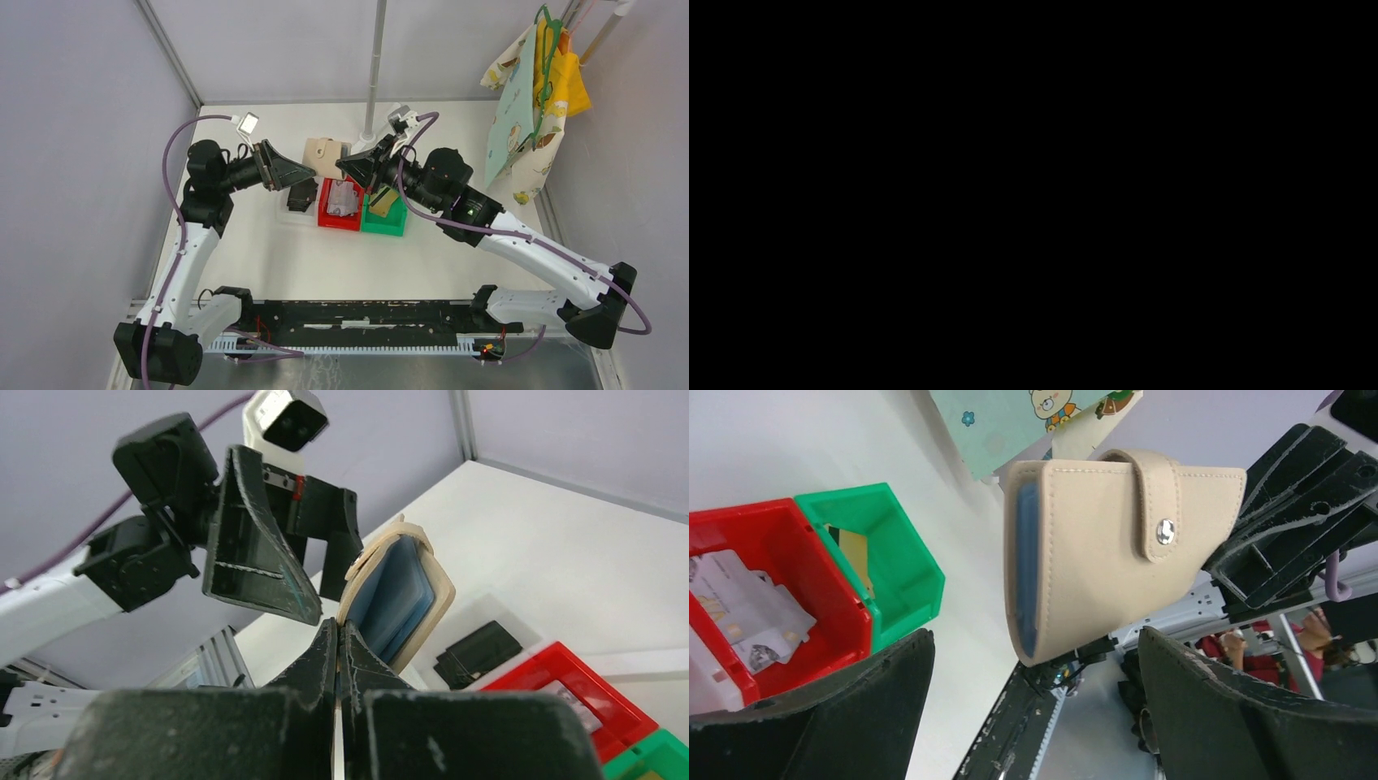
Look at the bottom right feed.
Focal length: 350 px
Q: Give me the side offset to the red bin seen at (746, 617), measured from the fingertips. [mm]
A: For the fingers to line up with the red bin seen at (746, 617), the hand should shift 270 mm to the left.
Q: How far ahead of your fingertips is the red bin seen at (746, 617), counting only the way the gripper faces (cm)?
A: Looking down the gripper's axis, the fingertips are behind the red bin seen at (746, 617) by 10.4 cm.
